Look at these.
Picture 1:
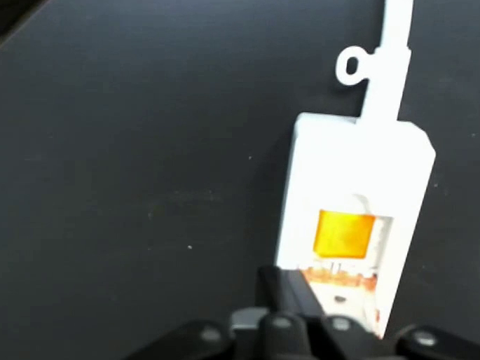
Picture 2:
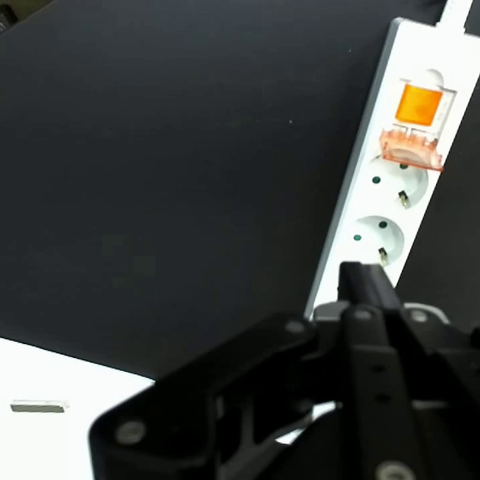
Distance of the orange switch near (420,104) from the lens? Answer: about 0.273 meters
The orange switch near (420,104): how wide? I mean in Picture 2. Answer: about 0.022 meters
